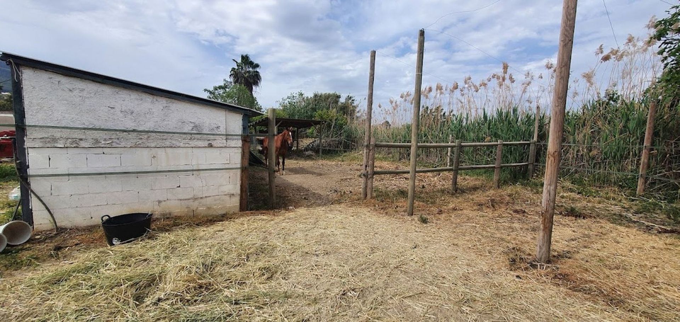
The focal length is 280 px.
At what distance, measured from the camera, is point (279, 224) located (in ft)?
11.9

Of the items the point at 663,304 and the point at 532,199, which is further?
the point at 532,199

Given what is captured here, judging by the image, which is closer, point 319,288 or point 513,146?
point 319,288

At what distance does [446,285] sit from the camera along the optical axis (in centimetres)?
225

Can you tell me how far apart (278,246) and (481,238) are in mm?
2385

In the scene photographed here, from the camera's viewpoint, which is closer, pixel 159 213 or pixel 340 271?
pixel 340 271

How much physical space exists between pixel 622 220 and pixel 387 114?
937 centimetres

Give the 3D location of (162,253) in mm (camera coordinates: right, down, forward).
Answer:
(-1690, 880, 2627)

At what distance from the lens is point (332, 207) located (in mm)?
4676

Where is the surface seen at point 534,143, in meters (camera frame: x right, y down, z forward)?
(4.82, -0.44, 6.80)

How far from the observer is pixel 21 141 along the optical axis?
2930mm

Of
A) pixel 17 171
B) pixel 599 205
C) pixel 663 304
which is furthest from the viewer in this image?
pixel 599 205

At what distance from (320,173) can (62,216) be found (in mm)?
6206

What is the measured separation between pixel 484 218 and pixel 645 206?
2.92 m

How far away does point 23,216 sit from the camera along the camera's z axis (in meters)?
3.03

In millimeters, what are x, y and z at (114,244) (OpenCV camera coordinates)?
(-2319, 858, 2834)

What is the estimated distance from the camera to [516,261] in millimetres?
2678

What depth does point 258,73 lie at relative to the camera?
26.9 meters

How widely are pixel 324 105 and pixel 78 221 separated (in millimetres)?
20421

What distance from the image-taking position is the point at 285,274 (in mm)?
2332

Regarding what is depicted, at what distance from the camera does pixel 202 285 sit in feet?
6.98

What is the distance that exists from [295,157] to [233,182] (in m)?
9.66

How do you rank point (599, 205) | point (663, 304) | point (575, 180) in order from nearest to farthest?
1. point (663, 304)
2. point (599, 205)
3. point (575, 180)
